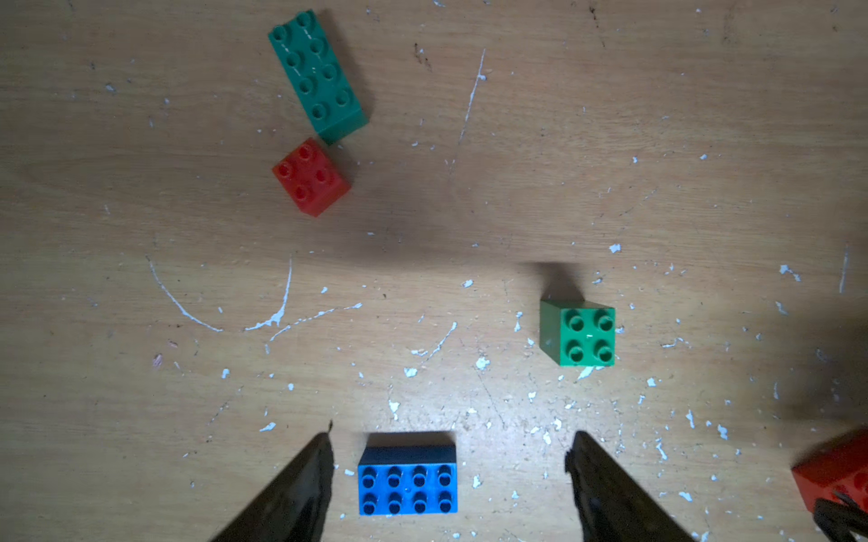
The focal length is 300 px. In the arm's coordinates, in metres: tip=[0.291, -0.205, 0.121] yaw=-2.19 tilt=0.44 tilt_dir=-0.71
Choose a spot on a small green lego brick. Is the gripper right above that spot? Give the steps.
Small green lego brick: at (308, 61)
Spot straight below the gripper: (434, 346)
Error right in the image ≈ -0.076 m
Error up in the image ≈ 0.169 m
Image right, in the arm's axes = (cos(yaw), sin(yaw)) = (cos(-2.19), sin(-2.19)) = (-0.580, -0.814)
Image up, in the arm's axes = (-sin(yaw), cos(yaw)) = (0.814, -0.580)
Move = error right * image right + error up * image up = -0.076 * (-0.580, -0.814) + 0.169 * (0.814, -0.580) = (0.182, -0.036) m
New position = tip + move = (0.291, -0.205) + (0.182, -0.036) = (0.473, -0.241) m
Length of the move = sqrt(0.182^2 + (-0.036)^2) = 0.186 m
Lined up (within 0.02 m)? 0.186 >= 0.02, so no
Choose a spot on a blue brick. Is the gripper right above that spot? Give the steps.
Blue brick: at (408, 477)
Spot straight below the gripper: (434, 346)
Error right in the image ≈ -0.017 m
Error up in the image ≈ -0.076 m
Image right, in the arm's axes = (cos(yaw), sin(yaw)) = (cos(-2.19), sin(-2.19)) = (-0.580, -0.814)
Image up, in the arm's axes = (-sin(yaw), cos(yaw)) = (0.814, -0.580)
Move = error right * image right + error up * image up = -0.017 * (-0.580, -0.814) + (-0.076) * (0.814, -0.580) = (-0.052, 0.058) m
New position = tip + move = (0.291, -0.205) + (-0.052, 0.058) = (0.239, -0.147) m
Length of the move = sqrt((-0.052)^2 + 0.058^2) = 0.078 m
Lined up (within 0.02 m)? 0.078 >= 0.02, so no
